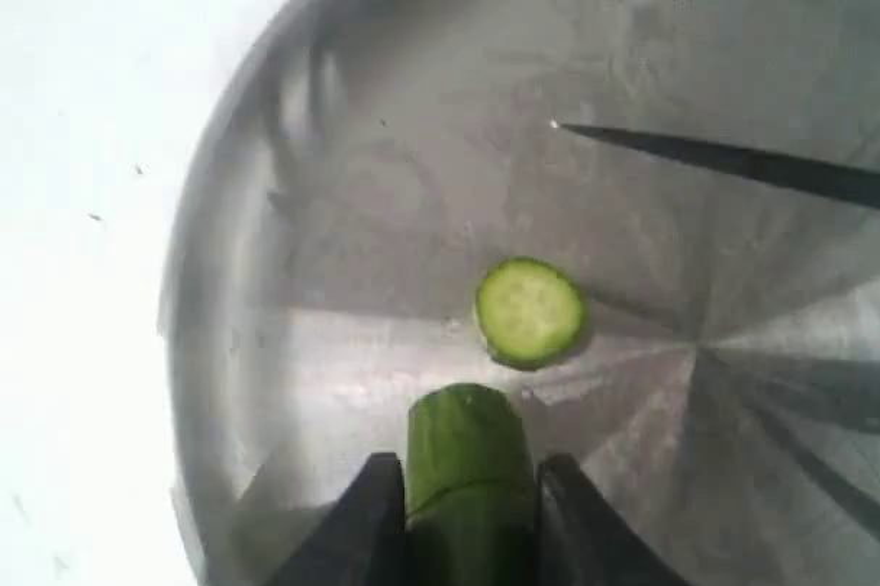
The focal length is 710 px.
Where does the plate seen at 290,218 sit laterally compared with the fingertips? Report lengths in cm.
For the plate seen at 290,218: 4 centimeters to the left.
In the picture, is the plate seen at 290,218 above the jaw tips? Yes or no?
Yes.
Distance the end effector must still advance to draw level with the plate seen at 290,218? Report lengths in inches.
3 inches more.
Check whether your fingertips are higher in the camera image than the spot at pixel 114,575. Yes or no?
Yes.
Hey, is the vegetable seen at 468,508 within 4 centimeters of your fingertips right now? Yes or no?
yes
